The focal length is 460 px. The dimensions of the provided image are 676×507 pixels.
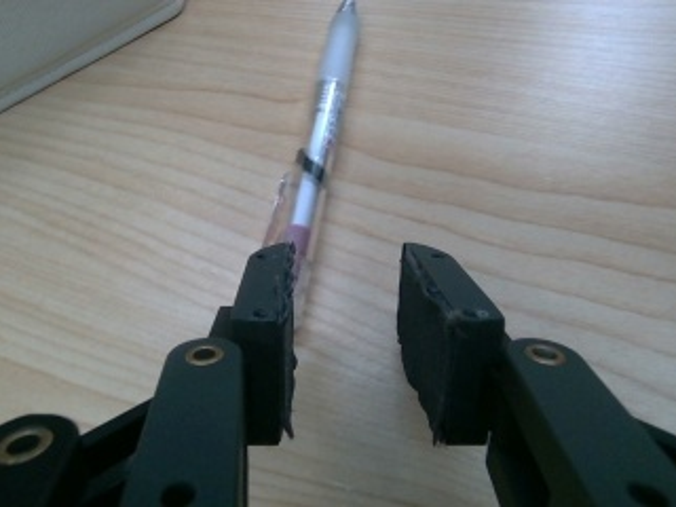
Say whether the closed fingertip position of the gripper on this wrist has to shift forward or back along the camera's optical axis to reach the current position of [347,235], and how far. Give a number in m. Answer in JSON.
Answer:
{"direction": "forward", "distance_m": 0.023}

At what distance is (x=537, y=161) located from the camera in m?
0.142

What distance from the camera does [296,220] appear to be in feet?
0.435

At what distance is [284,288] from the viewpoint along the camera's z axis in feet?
0.261

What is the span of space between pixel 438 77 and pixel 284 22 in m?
0.074

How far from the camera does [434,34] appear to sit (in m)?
0.177

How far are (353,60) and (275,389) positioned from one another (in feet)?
0.461

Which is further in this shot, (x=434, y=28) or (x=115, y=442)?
(x=434, y=28)

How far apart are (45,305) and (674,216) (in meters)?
0.181

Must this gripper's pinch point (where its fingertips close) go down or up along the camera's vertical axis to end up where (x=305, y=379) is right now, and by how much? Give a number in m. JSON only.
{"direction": "down", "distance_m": 0.025}

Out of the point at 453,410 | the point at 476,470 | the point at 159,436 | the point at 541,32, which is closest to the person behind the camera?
the point at 159,436

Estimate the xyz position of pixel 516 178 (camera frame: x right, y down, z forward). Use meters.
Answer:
(0.053, -0.022, 0.139)

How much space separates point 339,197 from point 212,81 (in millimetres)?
80

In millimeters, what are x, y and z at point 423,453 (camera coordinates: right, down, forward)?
(19, 45, 104)

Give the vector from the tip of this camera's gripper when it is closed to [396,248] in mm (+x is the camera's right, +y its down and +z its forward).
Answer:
(15, -8, 19)

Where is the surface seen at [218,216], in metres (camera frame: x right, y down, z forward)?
(-0.038, -0.012, 0.144)

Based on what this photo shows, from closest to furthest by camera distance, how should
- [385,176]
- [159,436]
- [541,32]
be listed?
[159,436] < [385,176] < [541,32]

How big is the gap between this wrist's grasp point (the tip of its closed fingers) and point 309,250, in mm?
22

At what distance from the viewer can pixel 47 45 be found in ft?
0.578

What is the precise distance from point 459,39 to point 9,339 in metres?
0.183

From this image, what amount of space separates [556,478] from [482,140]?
0.115m

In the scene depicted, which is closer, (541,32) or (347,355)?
(347,355)

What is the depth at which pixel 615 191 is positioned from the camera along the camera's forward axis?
5.25 inches

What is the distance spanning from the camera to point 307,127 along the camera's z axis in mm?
159

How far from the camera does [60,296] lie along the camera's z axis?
0.135 meters

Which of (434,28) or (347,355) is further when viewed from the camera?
(434,28)

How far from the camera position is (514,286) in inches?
4.82
